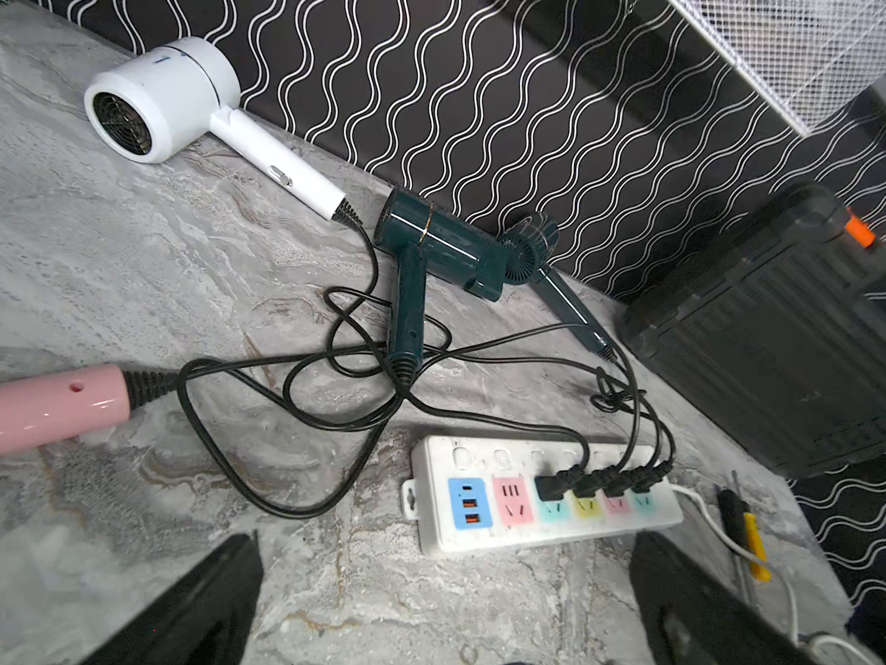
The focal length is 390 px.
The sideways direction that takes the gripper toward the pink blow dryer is left.
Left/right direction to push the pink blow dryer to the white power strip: right.
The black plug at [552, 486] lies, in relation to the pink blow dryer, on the right side of it in the image.
